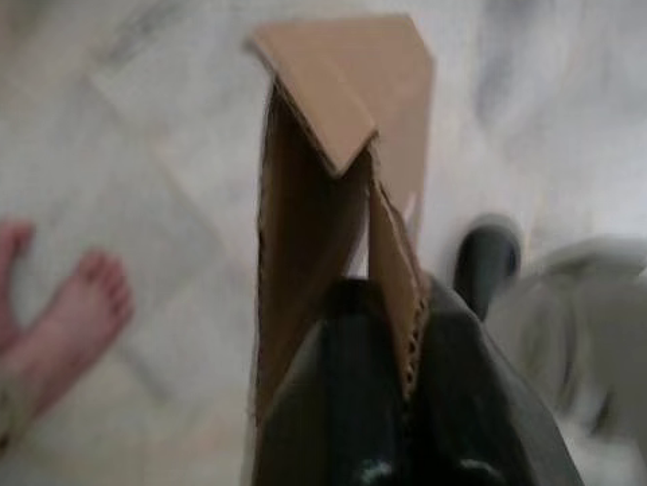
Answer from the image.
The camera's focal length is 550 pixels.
the point at 186,481 distance from viewpoint (cm): 72
camera depth of the point at 444,18 (cm): 68
which farther the point at 198,39 vs the point at 509,186: point at 198,39
